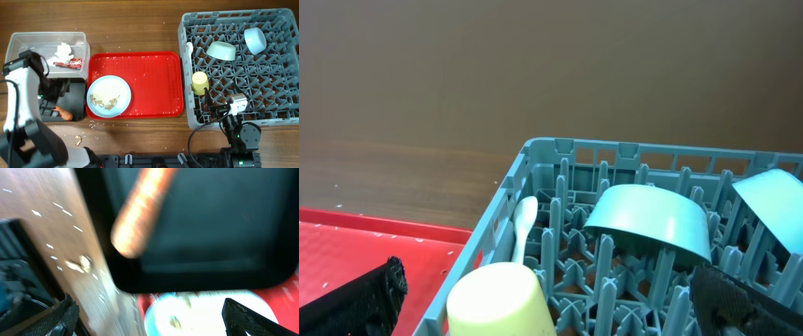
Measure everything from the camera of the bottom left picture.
Work out where to send the fingers, relative to themselves, to reach the black bin seen at (210, 238). In centimetres, please. Number only. Count right and up and forward as positive.
[7.2, 0.8, 9.8]

For a straight-on approach to the pale blue plate seen at (201, 317), what lateral and vertical repositioning does the gripper need first? In centimetres, please. Number only. Count right and up as positive.
[8.3, -12.9]

By how much should the gripper move forward to bring its tips level with the pale blue plate seen at (201, 317)? In centimetres, please. Number only.
10.2

